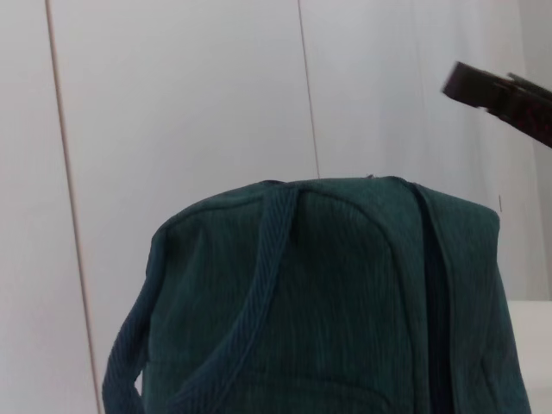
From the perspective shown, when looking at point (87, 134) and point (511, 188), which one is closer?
point (87, 134)

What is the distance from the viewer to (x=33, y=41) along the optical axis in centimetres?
45.5

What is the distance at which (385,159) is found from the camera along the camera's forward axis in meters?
0.899

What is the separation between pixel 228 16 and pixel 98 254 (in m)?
0.327

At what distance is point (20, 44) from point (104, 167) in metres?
0.125

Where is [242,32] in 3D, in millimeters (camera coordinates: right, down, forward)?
(-34, -219, 650)

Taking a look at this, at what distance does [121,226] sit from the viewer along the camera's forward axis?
0.507 m

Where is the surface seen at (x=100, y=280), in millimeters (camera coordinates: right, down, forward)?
(-157, 66, 488)

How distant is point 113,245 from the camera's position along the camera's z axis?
0.500 metres

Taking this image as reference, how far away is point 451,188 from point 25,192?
87.8cm

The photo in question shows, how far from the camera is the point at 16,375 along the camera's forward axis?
0.428 meters

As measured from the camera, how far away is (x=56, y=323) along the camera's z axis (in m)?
0.455

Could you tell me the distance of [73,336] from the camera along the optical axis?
1.530ft

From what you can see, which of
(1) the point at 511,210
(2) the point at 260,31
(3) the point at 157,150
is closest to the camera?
(3) the point at 157,150

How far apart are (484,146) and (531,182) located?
0.390m

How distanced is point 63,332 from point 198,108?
0.902 feet

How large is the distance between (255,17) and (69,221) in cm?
36.1

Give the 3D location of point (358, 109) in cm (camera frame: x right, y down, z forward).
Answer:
(14.1, -16.0, 84.3)

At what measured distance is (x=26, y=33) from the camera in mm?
451

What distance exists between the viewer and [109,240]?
0.497 m

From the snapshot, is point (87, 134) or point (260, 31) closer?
point (87, 134)

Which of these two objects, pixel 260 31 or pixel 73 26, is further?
pixel 260 31

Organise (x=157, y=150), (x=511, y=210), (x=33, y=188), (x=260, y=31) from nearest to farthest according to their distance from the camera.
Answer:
(x=33, y=188)
(x=157, y=150)
(x=260, y=31)
(x=511, y=210)
